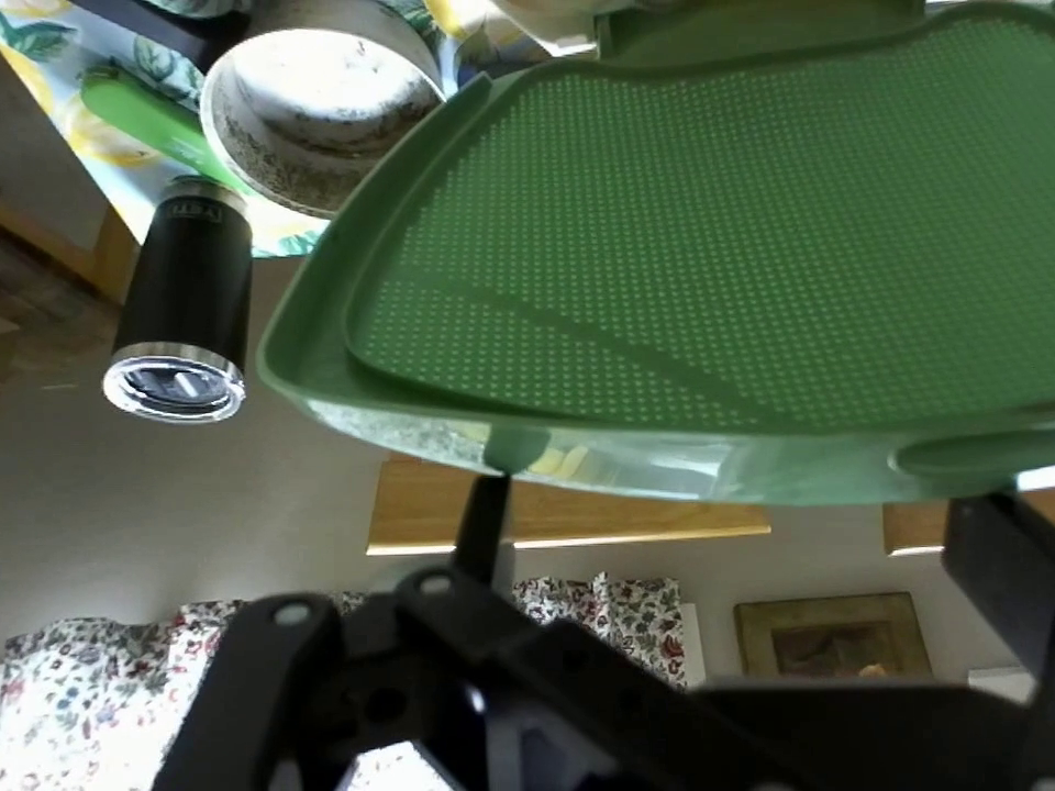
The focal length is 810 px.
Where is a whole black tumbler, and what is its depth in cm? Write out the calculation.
Pixel: (186, 290)
Opposite edges: (165, 422), (226, 189)
Apparent size = sqrt((226 - 165)^2 + (422 - 189)^2) = 241 px
Actual size: about 19.0 cm
Distance from the camera = focal length * actual size / apparent size = 810 * 19.0 / 241 = 63.9 cm
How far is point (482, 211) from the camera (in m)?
0.231
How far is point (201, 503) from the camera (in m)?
1.491
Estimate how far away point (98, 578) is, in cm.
142.7
